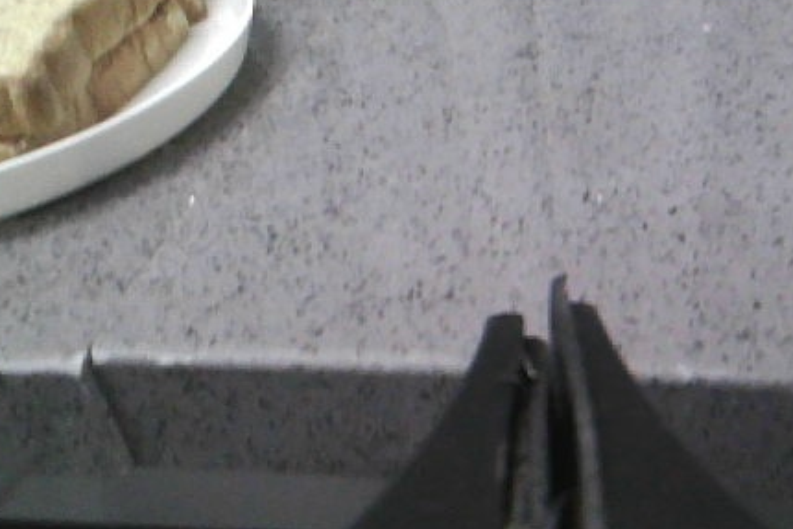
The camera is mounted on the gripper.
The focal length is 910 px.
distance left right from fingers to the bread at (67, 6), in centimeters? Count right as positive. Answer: -14.4
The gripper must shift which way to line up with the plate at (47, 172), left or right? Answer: left
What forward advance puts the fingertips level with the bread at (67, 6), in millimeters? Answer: 174
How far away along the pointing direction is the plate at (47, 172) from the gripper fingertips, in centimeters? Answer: 12.4
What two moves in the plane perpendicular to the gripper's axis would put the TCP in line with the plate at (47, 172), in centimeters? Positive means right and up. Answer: -13.1, -2.4
